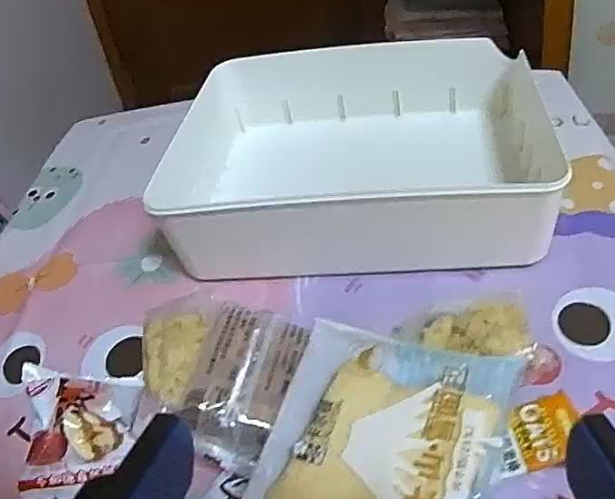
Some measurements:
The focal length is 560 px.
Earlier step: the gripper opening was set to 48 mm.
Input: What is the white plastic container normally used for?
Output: Storing or organizing items
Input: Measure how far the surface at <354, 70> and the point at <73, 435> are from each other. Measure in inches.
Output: 16.9 inches
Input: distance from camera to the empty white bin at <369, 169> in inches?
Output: 20.9 inches
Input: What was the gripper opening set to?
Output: 48 mm
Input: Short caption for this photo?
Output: Packaged snacks before an empty white bin
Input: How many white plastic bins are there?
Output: There is one white plastic bin.
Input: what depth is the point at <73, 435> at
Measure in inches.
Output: 12.3 inches
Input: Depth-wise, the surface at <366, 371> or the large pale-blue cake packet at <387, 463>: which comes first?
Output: the large pale-blue cake packet at <387, 463>
